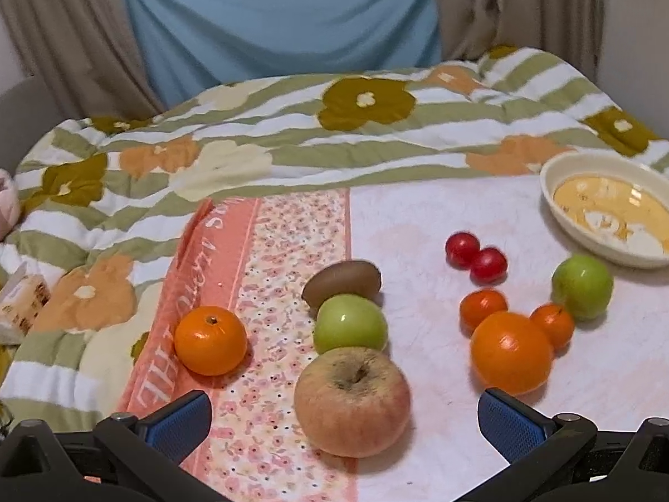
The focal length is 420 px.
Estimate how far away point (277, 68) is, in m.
1.394
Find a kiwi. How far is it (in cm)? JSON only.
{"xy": [341, 281], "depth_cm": 32.2}
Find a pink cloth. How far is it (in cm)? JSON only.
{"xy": [630, 358], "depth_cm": 27.4}
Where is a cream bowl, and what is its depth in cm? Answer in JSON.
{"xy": [563, 174], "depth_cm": 42.3}
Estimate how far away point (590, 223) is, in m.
0.378
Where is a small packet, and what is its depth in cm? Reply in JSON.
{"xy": [17, 308], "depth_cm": 59.3}
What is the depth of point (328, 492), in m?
0.248
